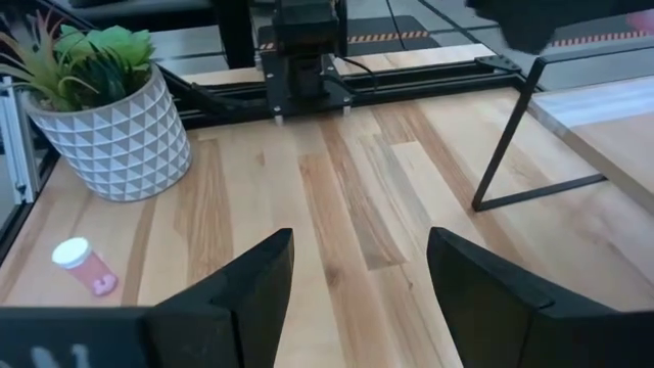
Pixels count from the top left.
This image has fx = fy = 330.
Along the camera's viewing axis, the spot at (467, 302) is 8.0 centimeters out.
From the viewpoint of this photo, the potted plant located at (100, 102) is 32.0 centimeters away.
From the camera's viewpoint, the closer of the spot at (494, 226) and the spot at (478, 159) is the spot at (494, 226).
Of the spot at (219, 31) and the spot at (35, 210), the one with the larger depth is the spot at (219, 31).
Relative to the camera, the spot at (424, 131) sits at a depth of 49.2 centimeters.
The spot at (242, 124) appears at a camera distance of 51.0 centimeters.
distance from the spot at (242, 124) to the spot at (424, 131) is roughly 27.7 centimeters
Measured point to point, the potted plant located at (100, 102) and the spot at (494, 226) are 43.0 centimeters apart.
